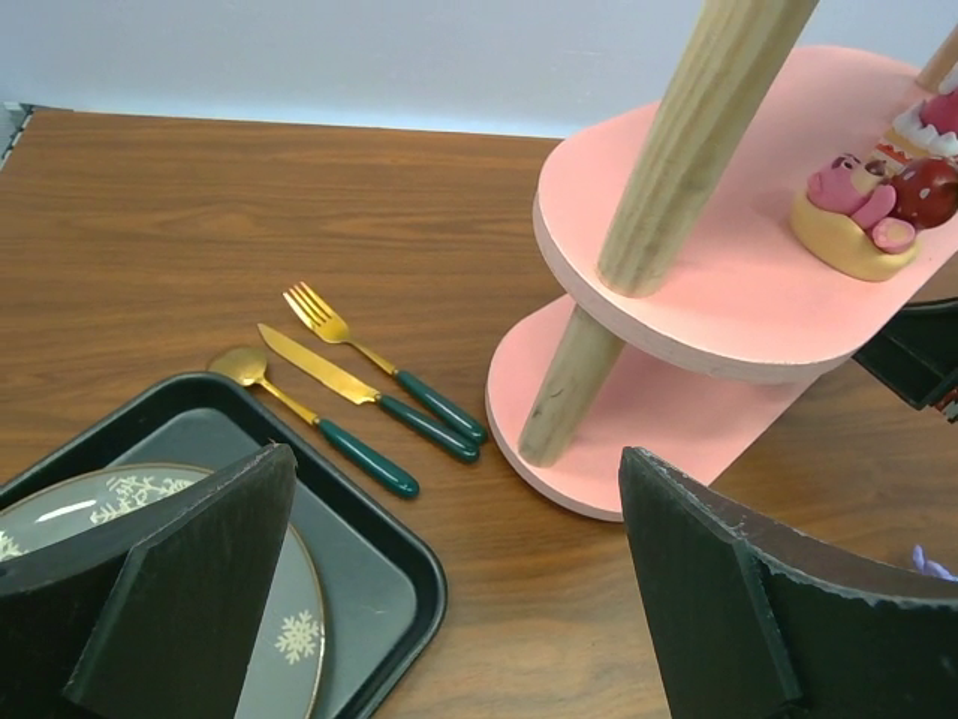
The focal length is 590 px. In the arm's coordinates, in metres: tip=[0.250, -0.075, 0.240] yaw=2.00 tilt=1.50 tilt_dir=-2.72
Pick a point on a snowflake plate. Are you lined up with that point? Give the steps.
Snowflake plate: at (280, 688)
Going straight down, the gripper lands at: (420, 644)
Offset right in the picture ≈ -0.069 m
Offset up in the picture ≈ -0.021 m
Picture right, in the arm's axes = (cos(yaw), sin(yaw)) = (cos(2.00), sin(2.00)) = (-0.416, 0.909)
Picture up, in the arm's axes = (-sin(yaw), cos(yaw)) = (-0.909, -0.416)
Move = offset right * picture right + offset up * picture up = -0.069 * (-0.416, 0.909) + (-0.021) * (-0.909, -0.416) = (0.048, -0.054) m
Goal = tip + move = (0.250, -0.075) + (0.048, -0.054) = (0.298, -0.129) m
Distance to move = sqrt(0.048^2 + (-0.054)^2) = 0.072 m
Lined up (within 0.02 m)? 0.072 >= 0.02, so no
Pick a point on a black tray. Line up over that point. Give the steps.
Black tray: at (383, 580)
Going straight down, the gripper lands at: (420, 644)
Offset right in the picture ≈ -0.024 m
Offset up in the picture ≈ 0.039 m
Picture right, in the arm's axes = (cos(yaw), sin(yaw)) = (cos(2.00), sin(2.00)) = (-0.416, 0.909)
Picture up, in the arm's axes = (-sin(yaw), cos(yaw)) = (-0.909, -0.416)
Move = offset right * picture right + offset up * picture up = -0.024 * (-0.416, 0.909) + 0.039 * (-0.909, -0.416) = (-0.025, -0.038) m
Goal = tip + move = (0.250, -0.075) + (-0.025, -0.038) = (0.225, -0.113) m
Distance to move = sqrt((-0.025)^2 + (-0.038)^2) = 0.045 m
Lined up already (within 0.02 m)? 0.045 >= 0.02, so no
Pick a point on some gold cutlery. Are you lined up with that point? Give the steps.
Gold cutlery: at (315, 313)
Going straight down, the gripper lands at: (420, 644)
Offset right in the picture ≈ -0.096 m
Offset up in the picture ≈ 0.239 m
Picture right, in the arm's axes = (cos(yaw), sin(yaw)) = (cos(2.00), sin(2.00)) = (-0.416, 0.909)
Picture up, in the arm's axes = (-sin(yaw), cos(yaw)) = (-0.909, -0.416)
Move = offset right * picture right + offset up * picture up = -0.096 * (-0.416, 0.909) + 0.239 * (-0.909, -0.416) = (-0.177, -0.187) m
Goal = tip + move = (0.250, -0.075) + (-0.177, -0.187) = (0.073, -0.262) m
Distance to move = sqrt((-0.177)^2 + (-0.187)^2) = 0.257 m
Lined up (within 0.02 m)? 0.257 >= 0.02, so no
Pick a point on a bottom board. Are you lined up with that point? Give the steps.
Bottom board: at (696, 420)
Going straight down, the gripper lands at: (420, 644)
Offset right in the picture ≈ 0.188 m
Offset up in the picture ≈ 0.151 m
Picture right, in the arm's axes = (cos(yaw), sin(yaw)) = (cos(2.00), sin(2.00)) = (-0.416, 0.909)
Picture up, in the arm's axes = (-sin(yaw), cos(yaw)) = (-0.909, -0.416)
Move = offset right * picture right + offset up * picture up = 0.188 * (-0.416, 0.909) + 0.151 * (-0.909, -0.416) = (-0.215, 0.108) m
Goal = tip + move = (0.250, -0.075) + (-0.215, 0.108) = (0.035, 0.033) m
Distance to move = sqrt((-0.215)^2 + 0.108^2) = 0.241 m
Lined up (within 0.02 m)? 0.241 >= 0.02, so no
